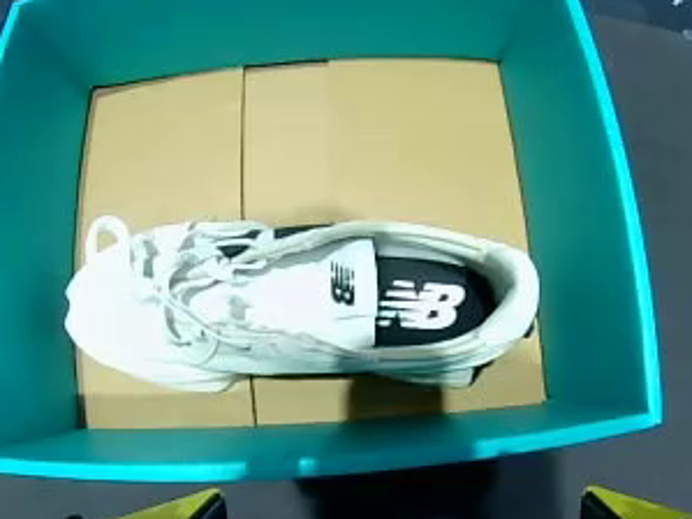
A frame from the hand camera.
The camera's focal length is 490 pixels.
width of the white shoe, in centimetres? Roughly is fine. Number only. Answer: 8
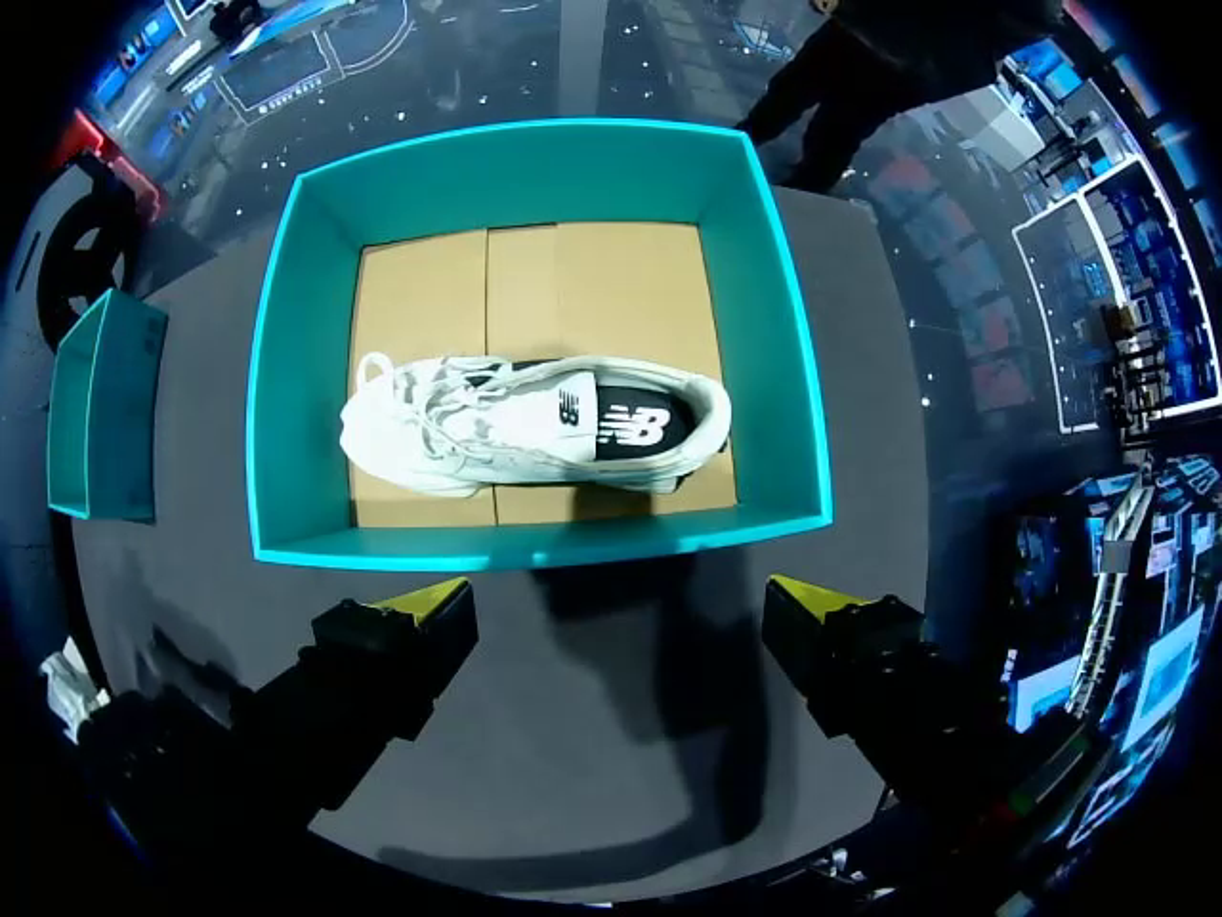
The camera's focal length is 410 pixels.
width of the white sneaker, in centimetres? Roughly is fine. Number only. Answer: 8
